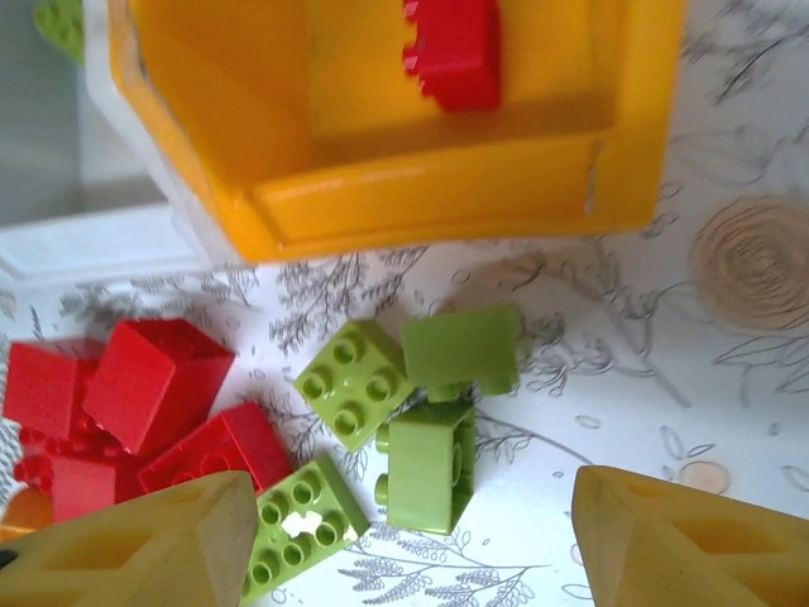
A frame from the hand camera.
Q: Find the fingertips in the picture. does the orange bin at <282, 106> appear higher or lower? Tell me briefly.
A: In the picture, the orange bin at <282, 106> appears higher than the fingertips.
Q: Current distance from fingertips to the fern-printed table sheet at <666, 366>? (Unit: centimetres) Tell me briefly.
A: About 9.6 cm.
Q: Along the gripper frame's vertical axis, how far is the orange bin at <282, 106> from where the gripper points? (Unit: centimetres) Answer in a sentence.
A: Go 6.2 cm up.
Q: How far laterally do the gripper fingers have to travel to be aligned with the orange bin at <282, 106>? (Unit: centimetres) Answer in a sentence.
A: It's 4.2 cm left.
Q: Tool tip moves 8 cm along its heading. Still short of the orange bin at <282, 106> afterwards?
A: yes
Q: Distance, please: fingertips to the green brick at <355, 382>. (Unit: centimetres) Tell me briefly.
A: Looks like 6.9 cm.
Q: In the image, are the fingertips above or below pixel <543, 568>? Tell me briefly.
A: The fingertips appear above pixel <543, 568> in the image.
